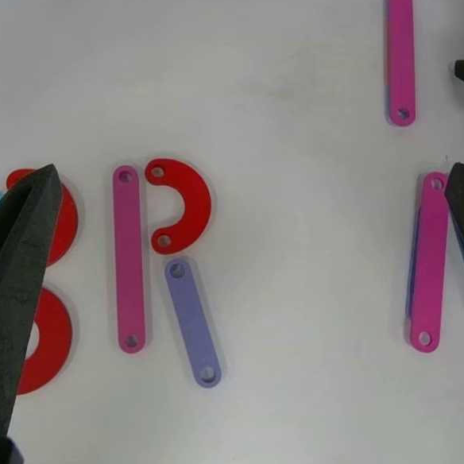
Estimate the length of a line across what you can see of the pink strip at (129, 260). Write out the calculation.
True size ≈ 13.0 cm
Endpoints: (126, 165), (132, 352)
Apparent size = √((132 − 126)² + (352 − 165)²) = 187 px
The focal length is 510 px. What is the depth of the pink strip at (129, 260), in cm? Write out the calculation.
Distance from the camera = focal length × true size / apparent size = 510 × 13.0 / 187 = 35.5 cm
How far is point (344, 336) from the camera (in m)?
0.354
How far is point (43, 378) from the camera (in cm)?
32.7
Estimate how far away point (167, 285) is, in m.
0.352
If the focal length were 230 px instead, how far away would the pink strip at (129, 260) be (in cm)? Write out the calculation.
Distance from the camera = focal length × true size / apparent size = 230 × 13.0 / 187 = 16.0 cm
